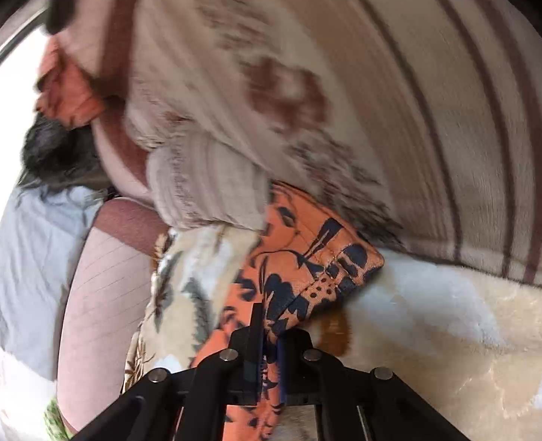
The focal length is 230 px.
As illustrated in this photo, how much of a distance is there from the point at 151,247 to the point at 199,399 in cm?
42.9

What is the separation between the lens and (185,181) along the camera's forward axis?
251 millimetres

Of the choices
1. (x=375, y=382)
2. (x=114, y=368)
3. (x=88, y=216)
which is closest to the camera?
(x=375, y=382)

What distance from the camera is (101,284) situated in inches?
14.60

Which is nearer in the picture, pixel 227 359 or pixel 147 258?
pixel 227 359

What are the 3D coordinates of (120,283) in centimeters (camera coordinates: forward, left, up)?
(38.4, 30.7, -12.2)

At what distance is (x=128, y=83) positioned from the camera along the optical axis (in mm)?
286

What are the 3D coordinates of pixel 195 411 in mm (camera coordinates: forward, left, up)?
(47, 22, -54)

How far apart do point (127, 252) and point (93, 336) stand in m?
0.215

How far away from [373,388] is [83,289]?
55.3cm

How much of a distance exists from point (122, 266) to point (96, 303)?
108 millimetres

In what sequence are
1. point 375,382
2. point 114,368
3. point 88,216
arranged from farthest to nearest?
1. point 88,216
2. point 114,368
3. point 375,382

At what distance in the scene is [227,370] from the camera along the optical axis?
6.8 cm

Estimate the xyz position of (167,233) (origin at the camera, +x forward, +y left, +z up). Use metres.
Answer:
(0.434, 0.210, -0.023)

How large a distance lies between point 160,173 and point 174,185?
5.8 cm

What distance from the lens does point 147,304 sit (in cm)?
40.4

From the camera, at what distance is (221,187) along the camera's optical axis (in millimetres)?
212

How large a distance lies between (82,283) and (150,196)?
0.848ft

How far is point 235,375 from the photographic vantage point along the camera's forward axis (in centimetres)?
6.9

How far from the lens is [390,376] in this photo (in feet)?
0.193

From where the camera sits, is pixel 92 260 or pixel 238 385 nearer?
pixel 238 385

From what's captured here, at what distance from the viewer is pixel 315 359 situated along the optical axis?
73mm

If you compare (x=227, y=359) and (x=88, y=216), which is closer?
(x=227, y=359)
